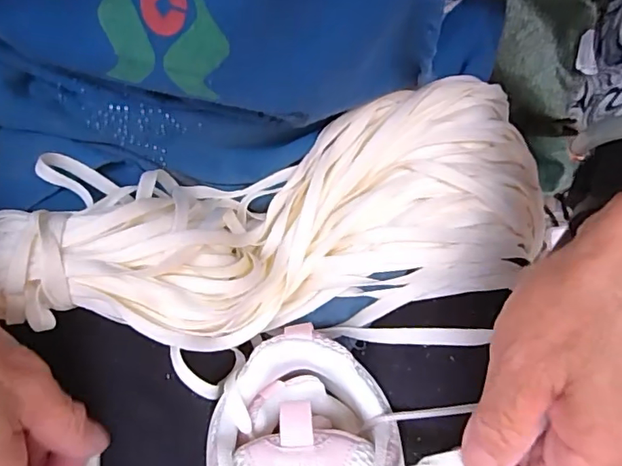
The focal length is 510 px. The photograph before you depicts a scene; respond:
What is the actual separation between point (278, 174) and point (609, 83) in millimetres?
173

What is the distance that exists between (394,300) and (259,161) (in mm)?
116

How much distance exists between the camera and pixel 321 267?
0.986 ft

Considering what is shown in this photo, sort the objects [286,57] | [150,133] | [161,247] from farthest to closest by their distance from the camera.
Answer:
1. [150,133]
2. [161,247]
3. [286,57]

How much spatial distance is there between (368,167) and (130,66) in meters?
0.142

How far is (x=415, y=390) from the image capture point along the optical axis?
0.274 meters

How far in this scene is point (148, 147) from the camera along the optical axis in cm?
29.2

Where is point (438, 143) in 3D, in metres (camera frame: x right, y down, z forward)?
(0.071, -0.051, 0.297)

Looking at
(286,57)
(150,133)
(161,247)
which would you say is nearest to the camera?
(286,57)

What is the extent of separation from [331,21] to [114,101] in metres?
0.134

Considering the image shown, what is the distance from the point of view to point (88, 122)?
0.926ft

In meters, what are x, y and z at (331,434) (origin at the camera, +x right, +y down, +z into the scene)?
(0.009, 0.095, 0.246)

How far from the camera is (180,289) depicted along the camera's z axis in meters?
0.261

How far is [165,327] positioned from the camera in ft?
0.862

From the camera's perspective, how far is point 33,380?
0.651 ft

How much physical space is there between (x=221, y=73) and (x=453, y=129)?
139 millimetres

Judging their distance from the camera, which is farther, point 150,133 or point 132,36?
point 150,133

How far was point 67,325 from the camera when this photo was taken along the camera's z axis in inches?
9.94

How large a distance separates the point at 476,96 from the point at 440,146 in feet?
0.129

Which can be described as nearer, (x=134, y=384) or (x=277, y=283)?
(x=134, y=384)

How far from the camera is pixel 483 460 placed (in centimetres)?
21.7

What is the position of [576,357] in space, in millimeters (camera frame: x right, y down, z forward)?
(90, 43, 186)

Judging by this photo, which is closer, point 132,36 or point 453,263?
point 132,36
